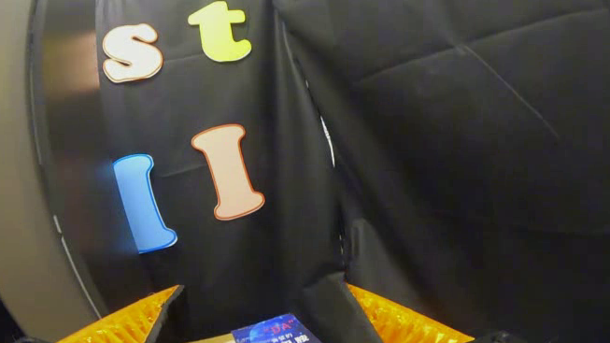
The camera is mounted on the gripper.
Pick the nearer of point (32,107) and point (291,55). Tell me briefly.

Weighing point (32,107) against point (291,55) for camera distance, the nearer is point (32,107).

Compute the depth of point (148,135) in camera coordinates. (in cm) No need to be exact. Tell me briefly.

Measured from the camera, point (148,135) is 77 centimetres away.

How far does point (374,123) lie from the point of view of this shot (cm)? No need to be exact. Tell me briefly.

Point (374,123) has a depth from the camera of 73 centimetres.

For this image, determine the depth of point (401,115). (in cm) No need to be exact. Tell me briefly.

The range from the camera to point (401,115) is 63 centimetres.

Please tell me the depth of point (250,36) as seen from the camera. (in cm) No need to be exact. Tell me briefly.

In camera coordinates, point (250,36) has a depth of 92 centimetres.

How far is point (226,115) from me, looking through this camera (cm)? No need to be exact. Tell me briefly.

Along the camera's viewing axis, point (226,115) is 88 centimetres out.

